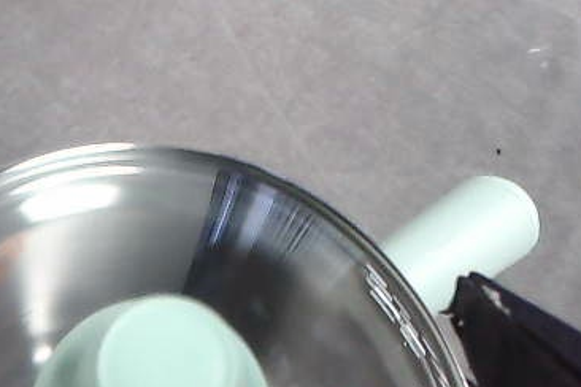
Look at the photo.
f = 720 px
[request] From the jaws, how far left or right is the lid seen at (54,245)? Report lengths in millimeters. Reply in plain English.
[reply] Just about 42 millimetres to the left.
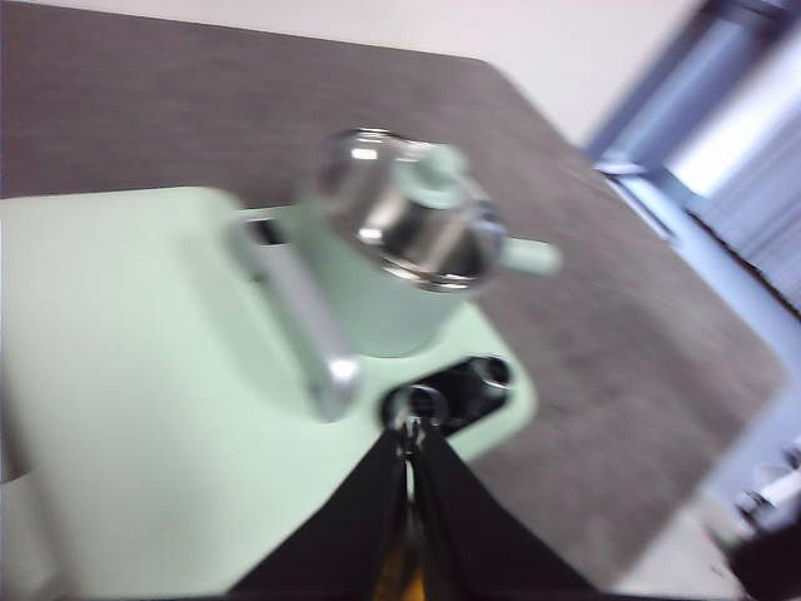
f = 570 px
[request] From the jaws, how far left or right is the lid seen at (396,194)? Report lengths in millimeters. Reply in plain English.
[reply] Just about 11 millimetres to the left.
